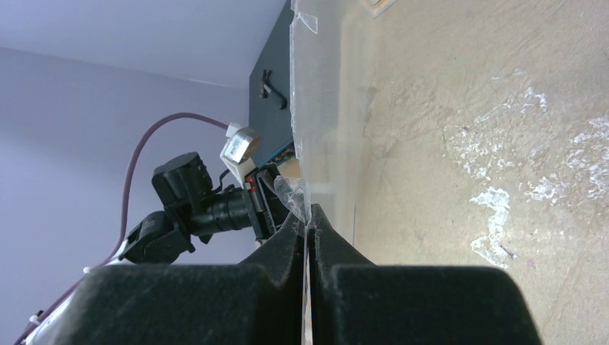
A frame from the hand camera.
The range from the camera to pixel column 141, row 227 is 432 mm.
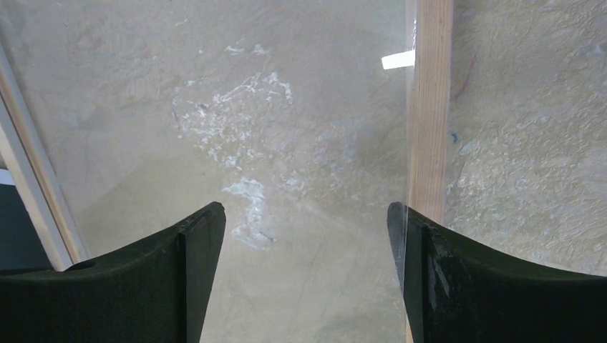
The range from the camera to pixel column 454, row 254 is 84 mm.
